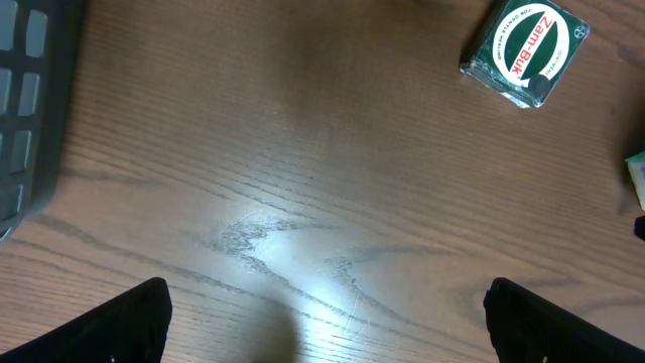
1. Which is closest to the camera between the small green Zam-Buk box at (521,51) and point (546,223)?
the small green Zam-Buk box at (521,51)
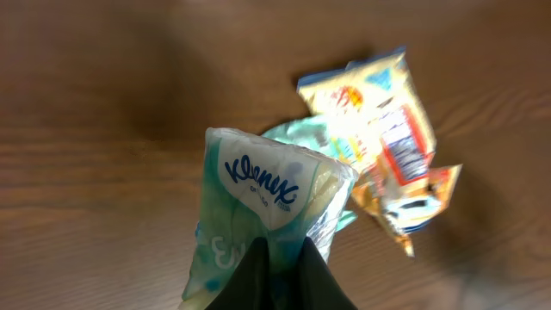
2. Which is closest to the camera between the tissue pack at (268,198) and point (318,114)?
the tissue pack at (268,198)
